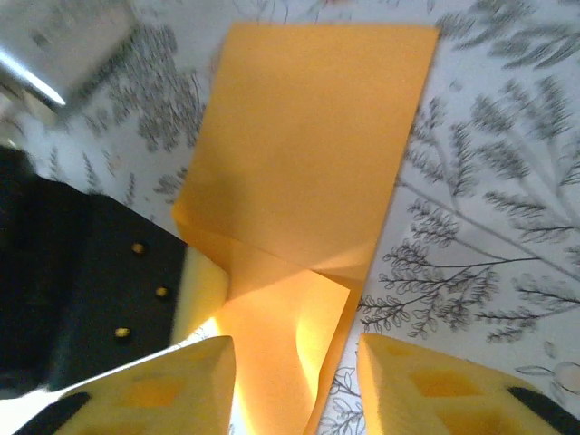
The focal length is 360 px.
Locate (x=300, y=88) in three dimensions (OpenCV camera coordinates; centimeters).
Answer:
(0.3, -5.6, 15.3)

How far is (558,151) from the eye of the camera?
0.113m

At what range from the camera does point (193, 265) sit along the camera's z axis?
5.00 inches

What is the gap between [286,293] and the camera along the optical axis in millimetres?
147

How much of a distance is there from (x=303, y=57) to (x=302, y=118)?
0.028 m

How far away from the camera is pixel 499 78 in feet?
0.401

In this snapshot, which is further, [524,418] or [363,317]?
[363,317]

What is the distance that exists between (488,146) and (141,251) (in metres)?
0.123

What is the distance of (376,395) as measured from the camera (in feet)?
0.251

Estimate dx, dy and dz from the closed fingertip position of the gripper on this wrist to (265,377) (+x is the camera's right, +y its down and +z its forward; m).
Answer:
(-0.012, 0.032, 0.055)

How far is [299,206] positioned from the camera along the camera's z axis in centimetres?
14.9

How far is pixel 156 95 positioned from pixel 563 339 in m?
0.204

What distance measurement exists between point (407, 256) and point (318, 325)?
0.142 feet

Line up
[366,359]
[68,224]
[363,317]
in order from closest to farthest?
[366,359], [68,224], [363,317]

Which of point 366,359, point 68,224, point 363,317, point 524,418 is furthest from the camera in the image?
point 363,317

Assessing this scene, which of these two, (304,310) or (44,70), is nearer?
(44,70)

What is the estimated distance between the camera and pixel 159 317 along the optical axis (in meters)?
0.118

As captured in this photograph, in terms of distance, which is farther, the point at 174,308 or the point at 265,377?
the point at 265,377

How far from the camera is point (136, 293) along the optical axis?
114 millimetres

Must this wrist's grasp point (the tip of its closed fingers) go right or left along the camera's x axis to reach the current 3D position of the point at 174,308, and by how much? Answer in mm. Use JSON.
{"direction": "left", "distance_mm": 42}

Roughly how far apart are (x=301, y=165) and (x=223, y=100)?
54 millimetres

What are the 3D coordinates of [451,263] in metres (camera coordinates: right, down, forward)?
(0.056, 0.016, 0.123)

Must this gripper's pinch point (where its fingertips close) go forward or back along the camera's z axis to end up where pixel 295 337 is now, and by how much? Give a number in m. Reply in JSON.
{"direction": "forward", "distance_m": 0.049}

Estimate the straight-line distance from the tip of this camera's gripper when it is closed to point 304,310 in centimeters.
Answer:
4.9

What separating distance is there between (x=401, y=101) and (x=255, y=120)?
64 millimetres

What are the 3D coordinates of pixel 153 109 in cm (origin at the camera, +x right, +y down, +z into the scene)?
(-7.4, -5.8, 18.8)

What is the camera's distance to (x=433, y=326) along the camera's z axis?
124 millimetres
